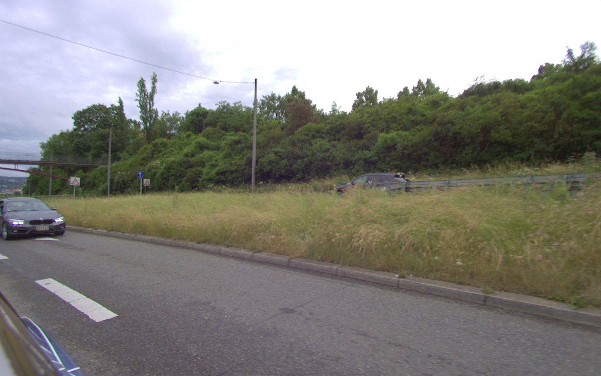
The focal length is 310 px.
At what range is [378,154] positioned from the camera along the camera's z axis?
82.1 ft

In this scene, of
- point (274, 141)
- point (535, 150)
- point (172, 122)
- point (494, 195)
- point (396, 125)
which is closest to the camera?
point (494, 195)

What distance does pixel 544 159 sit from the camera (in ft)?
59.7

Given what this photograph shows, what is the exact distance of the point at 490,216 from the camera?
561 cm

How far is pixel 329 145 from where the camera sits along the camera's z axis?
94.1 feet

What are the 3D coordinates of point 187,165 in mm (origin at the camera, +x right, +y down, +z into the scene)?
(-14183, -2739, 40859)

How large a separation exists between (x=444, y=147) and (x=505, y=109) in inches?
162

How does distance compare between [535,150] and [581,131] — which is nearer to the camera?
[581,131]

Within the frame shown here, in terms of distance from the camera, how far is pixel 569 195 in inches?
236

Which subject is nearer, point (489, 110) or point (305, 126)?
point (489, 110)

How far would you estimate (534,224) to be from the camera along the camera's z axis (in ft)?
17.2

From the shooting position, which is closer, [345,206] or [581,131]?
[345,206]

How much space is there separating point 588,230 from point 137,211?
1331 cm

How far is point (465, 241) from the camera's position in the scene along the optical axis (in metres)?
5.04

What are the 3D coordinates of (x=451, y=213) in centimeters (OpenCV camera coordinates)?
(298, 50, 598)

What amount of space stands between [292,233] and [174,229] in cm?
430

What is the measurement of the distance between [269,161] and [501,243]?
25.0 metres

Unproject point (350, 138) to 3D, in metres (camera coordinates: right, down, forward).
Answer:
(5.26, -4.54, 29.99)

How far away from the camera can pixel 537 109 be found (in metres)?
18.4

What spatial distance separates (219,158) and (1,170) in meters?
41.6

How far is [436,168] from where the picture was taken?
2257cm

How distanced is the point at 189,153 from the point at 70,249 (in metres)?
35.9

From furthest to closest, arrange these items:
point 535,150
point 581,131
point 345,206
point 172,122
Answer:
point 172,122, point 535,150, point 581,131, point 345,206
